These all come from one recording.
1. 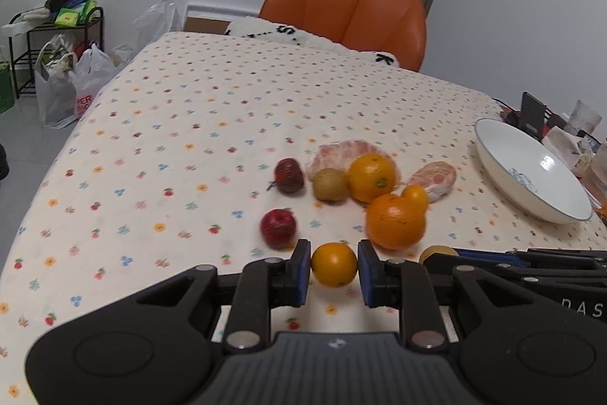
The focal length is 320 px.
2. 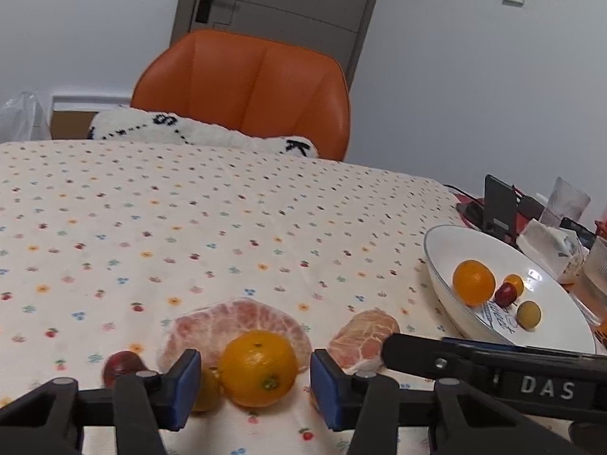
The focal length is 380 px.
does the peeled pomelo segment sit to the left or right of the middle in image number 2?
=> Left
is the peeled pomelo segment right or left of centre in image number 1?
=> Right
